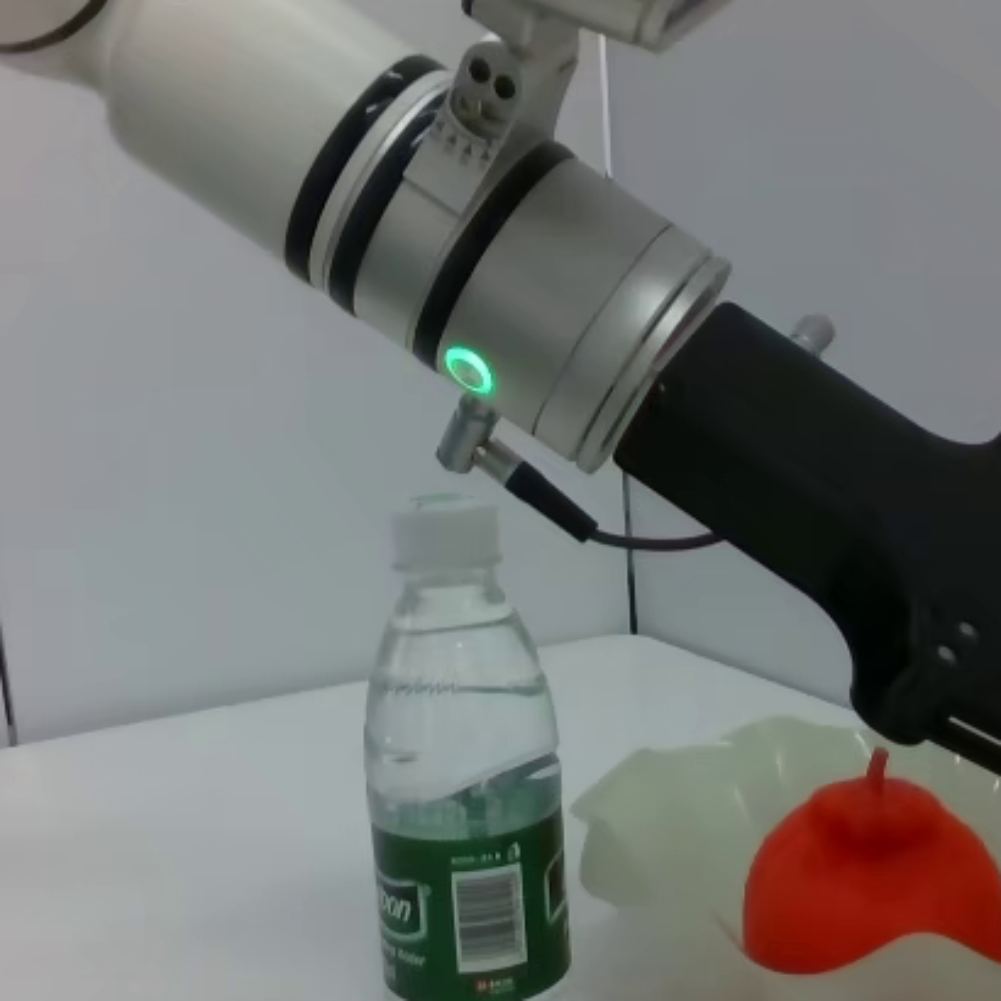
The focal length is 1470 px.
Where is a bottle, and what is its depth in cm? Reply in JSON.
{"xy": [460, 714], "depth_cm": 43.0}
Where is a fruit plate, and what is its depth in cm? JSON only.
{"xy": [677, 819], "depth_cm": 55.5}
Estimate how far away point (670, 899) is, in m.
0.51
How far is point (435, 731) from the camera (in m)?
0.43
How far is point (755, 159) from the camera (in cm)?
81.6
